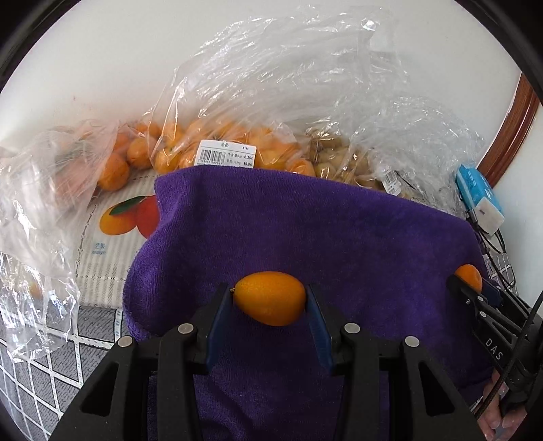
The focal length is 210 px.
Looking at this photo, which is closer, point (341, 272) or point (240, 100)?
point (341, 272)

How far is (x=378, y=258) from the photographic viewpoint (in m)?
0.166

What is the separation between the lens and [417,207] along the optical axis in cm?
17.0

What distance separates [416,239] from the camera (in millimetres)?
181

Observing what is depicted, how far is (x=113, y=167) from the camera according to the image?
16.2 centimetres

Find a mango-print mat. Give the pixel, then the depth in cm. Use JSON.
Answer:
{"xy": [115, 234], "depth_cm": 15.2}

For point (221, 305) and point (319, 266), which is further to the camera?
point (319, 266)

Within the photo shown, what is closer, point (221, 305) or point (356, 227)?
point (221, 305)

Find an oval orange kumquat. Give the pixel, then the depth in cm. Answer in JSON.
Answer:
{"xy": [269, 298], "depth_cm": 10.4}

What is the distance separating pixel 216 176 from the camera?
0.492 ft

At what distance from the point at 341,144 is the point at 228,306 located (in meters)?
0.196

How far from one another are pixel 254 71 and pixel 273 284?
199mm

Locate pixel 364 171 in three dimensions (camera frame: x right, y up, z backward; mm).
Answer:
(96, 64, -185)

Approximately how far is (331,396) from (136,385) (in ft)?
0.382

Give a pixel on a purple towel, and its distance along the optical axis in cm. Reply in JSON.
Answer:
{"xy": [305, 231], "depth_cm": 16.8}

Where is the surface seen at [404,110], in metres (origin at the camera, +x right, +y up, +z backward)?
(0.169, 0.156, -0.182)

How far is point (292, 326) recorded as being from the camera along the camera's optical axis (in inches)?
5.00

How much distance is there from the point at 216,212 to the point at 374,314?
144mm

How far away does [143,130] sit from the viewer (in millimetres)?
182

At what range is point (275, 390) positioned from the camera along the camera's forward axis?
10.3cm
